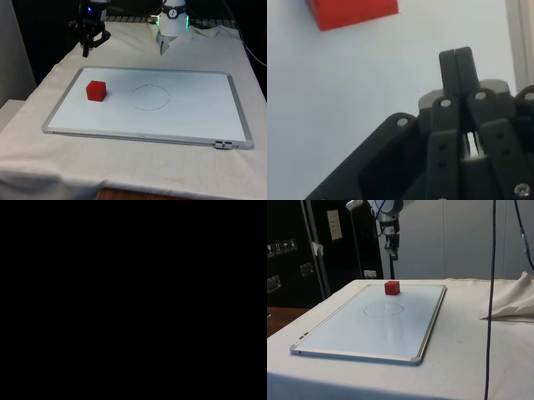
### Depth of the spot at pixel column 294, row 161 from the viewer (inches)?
17.0

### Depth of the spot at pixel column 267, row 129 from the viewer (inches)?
16.1

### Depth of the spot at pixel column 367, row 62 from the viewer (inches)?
16.0

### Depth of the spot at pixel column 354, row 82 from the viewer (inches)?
16.2

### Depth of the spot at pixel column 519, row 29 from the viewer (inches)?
17.3

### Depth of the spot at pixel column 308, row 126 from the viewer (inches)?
16.5

